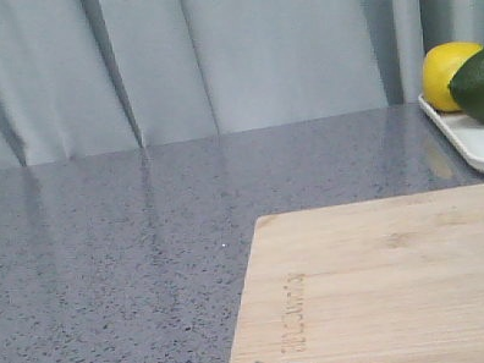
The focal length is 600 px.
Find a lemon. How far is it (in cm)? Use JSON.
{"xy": [444, 60], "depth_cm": 54.1}
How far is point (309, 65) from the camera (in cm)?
64.2
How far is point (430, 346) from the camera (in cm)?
22.4
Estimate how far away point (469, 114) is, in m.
0.507
